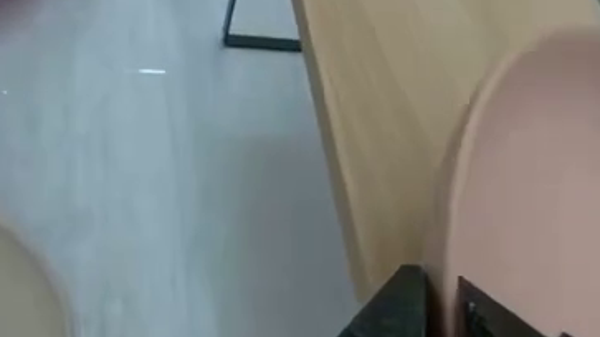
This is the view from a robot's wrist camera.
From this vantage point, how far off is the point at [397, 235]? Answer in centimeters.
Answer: approximately 18.8 cm
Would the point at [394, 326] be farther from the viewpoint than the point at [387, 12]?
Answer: nope
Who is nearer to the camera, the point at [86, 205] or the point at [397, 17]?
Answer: the point at [397, 17]
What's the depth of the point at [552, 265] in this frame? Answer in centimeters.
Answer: approximately 16.3 cm
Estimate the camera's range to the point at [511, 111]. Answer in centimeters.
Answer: approximately 16.2 cm
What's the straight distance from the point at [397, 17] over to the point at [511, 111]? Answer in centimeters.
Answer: approximately 9.9 cm
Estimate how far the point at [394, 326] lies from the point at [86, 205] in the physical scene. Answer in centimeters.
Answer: approximately 26.8 cm
